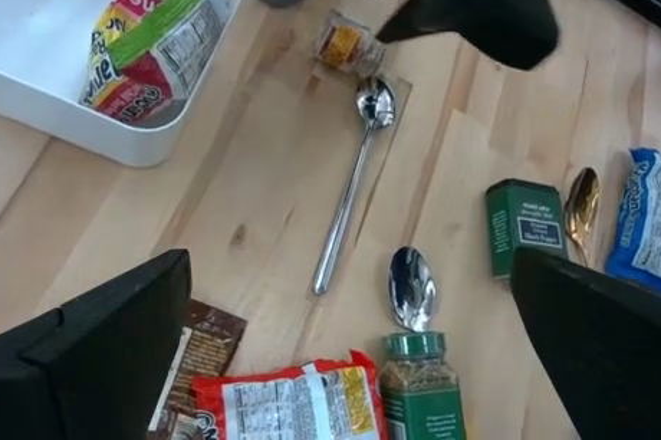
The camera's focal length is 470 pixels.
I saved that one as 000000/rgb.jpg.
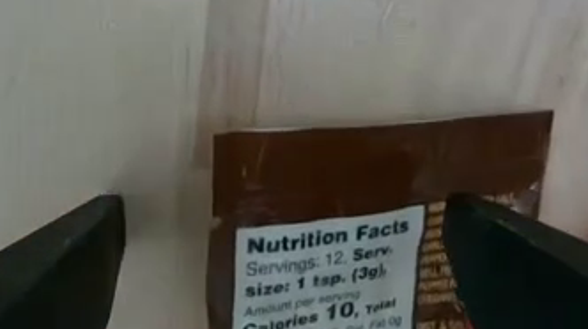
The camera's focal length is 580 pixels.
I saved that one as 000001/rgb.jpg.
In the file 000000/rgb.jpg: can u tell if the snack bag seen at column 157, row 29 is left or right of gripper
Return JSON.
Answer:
{"value": "left"}
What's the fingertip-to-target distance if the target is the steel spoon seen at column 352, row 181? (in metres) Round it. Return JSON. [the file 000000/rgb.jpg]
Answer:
{"value_m": 0.27}
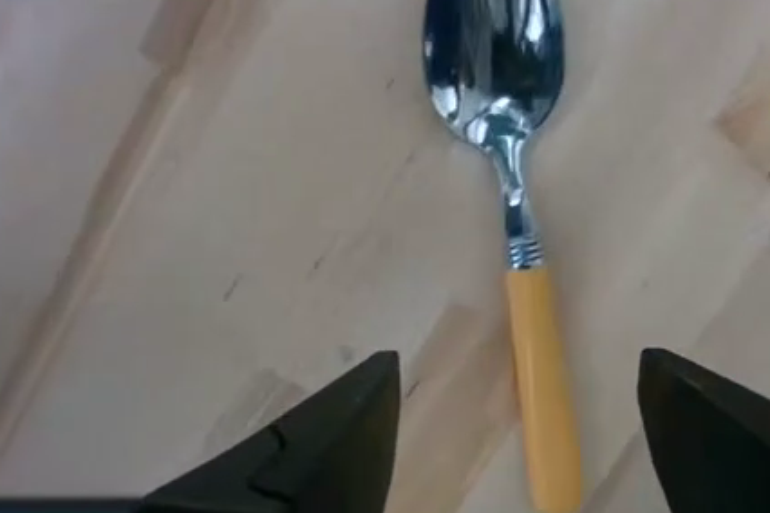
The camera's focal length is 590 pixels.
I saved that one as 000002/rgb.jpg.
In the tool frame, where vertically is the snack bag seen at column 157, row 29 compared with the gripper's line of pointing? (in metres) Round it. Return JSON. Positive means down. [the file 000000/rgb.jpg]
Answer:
{"down_m": -0.05}
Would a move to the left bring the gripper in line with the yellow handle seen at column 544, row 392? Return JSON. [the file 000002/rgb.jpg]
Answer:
{"value": false}
